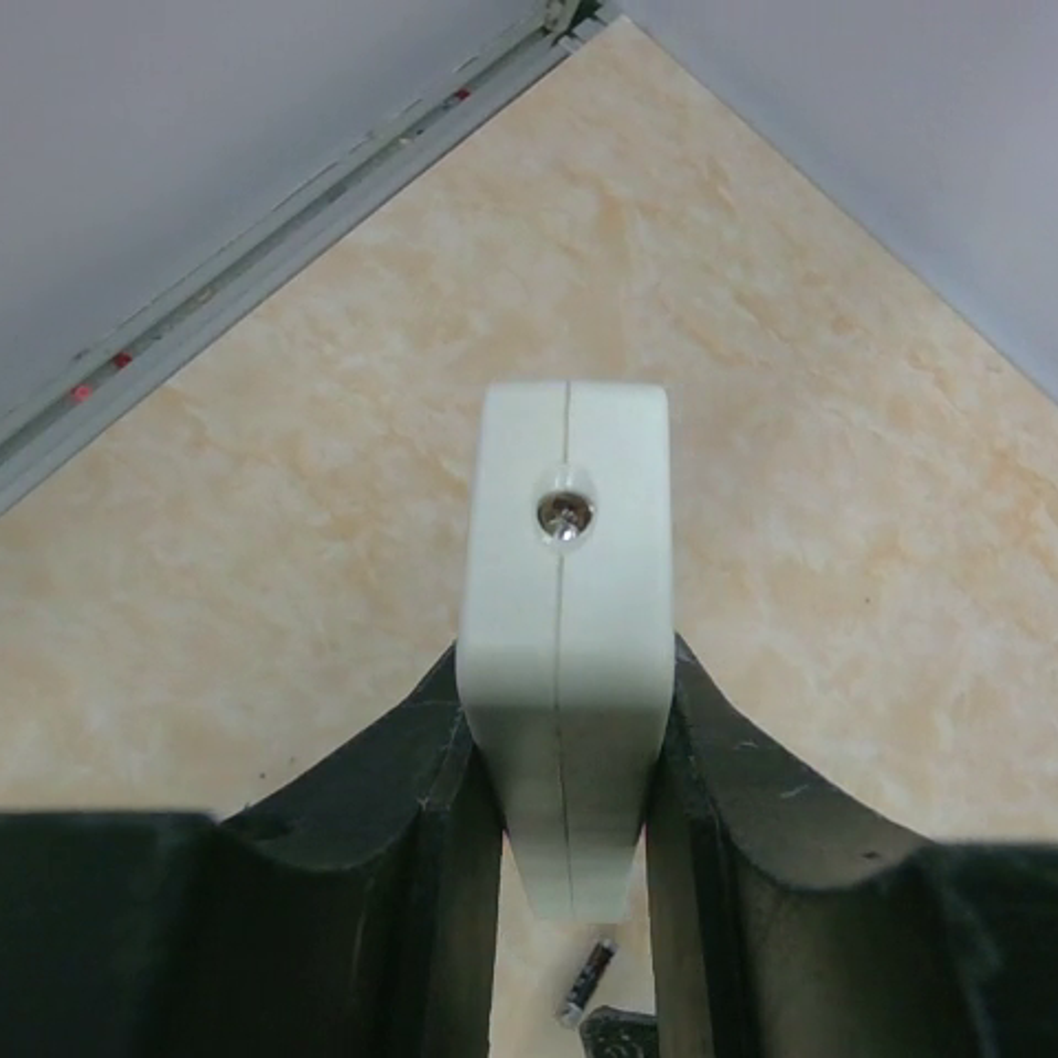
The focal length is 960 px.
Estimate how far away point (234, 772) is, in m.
0.421
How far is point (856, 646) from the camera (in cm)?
56.6
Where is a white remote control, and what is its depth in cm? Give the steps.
Position in the image: (567, 574)
Edge pixels: (457, 653), (673, 653)
Size in the image = 673 − 457 = 216 px
Real size ≈ 2.1 cm
Distance = focal length × real size / size in the image = 960 × 2.1 / 216 = 9.3 cm
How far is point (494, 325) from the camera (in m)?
0.551
